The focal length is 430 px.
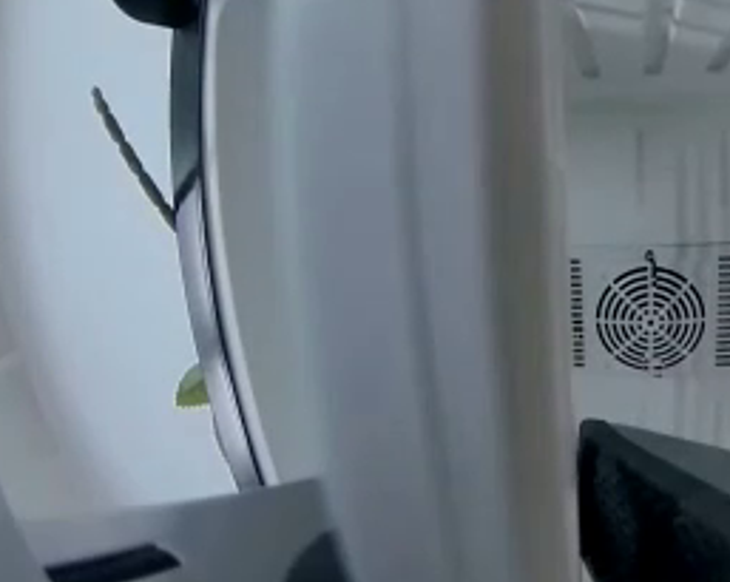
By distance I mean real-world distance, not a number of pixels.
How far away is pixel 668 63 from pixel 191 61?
8.60 inches

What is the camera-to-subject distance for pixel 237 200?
0.521ft

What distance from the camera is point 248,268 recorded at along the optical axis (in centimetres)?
16.5

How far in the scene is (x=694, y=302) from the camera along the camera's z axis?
0.243m

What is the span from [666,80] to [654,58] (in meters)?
0.061

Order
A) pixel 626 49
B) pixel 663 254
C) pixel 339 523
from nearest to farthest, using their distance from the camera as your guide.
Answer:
pixel 339 523 < pixel 626 49 < pixel 663 254

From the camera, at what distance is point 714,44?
0.128 metres

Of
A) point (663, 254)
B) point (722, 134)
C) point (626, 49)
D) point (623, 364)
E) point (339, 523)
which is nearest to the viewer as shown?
point (339, 523)

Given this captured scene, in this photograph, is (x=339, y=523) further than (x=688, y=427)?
No

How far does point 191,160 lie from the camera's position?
6.22 inches

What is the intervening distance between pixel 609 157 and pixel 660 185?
4.2 centimetres

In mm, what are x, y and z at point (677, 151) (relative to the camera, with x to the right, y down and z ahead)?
(200, -92, 221)

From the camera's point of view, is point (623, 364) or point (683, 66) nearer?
point (683, 66)

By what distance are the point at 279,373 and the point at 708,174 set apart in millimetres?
276

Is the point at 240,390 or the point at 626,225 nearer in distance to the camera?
the point at 240,390

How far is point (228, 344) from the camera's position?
0.551 feet

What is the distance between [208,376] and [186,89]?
101mm

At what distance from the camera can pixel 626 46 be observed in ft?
0.487

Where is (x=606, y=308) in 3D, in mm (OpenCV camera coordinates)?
(171, 17, 281)

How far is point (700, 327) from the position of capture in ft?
0.803

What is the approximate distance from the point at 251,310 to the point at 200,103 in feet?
0.238

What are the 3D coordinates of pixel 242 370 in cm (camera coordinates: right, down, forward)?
(-4.4, 2.8, 16.9)

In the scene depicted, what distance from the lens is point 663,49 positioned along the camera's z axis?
0.147 metres
